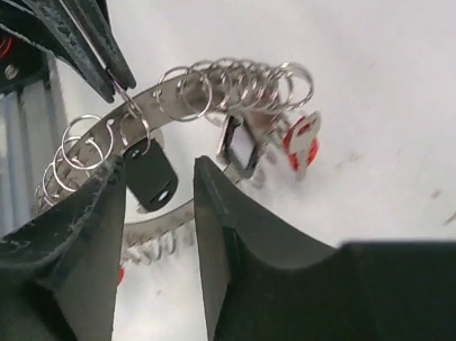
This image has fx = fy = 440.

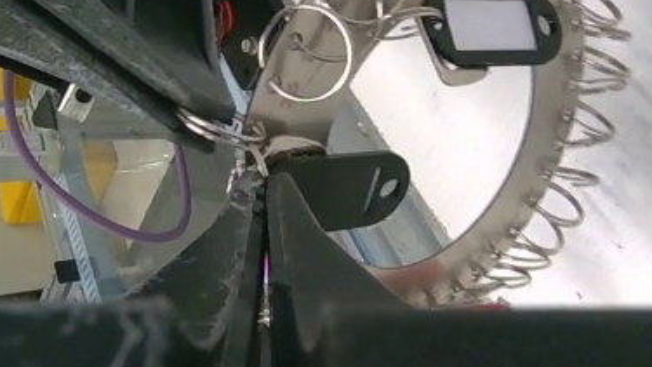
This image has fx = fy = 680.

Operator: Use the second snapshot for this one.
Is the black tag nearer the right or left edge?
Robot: right
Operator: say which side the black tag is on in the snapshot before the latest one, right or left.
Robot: left
